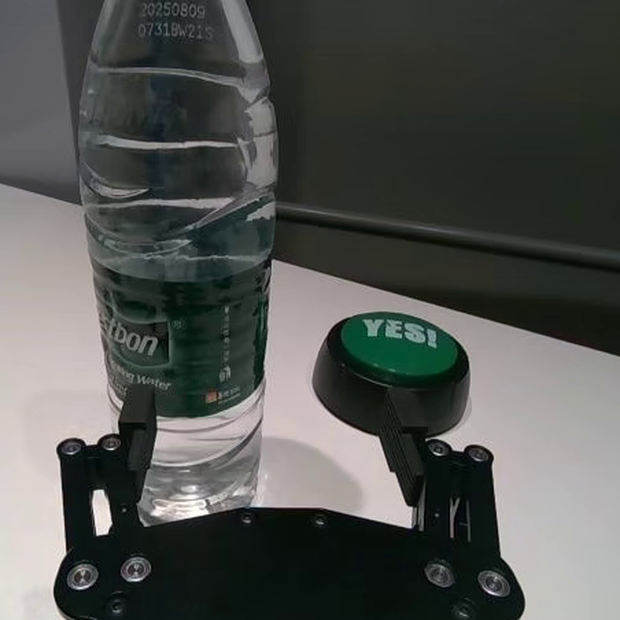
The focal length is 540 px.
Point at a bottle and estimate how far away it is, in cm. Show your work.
Location: (155, 277)
Edge pixels: (91, 261), (269, 261)
Span in pixels = 269 - 91 = 178 px
True span ≈ 5.5 cm
Distance from the camera = focal length · true span / span in pixels = 540 · 5.5 / 178 = 16.7 cm
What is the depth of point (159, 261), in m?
0.15
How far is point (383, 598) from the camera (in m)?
0.10
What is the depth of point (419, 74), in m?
0.73
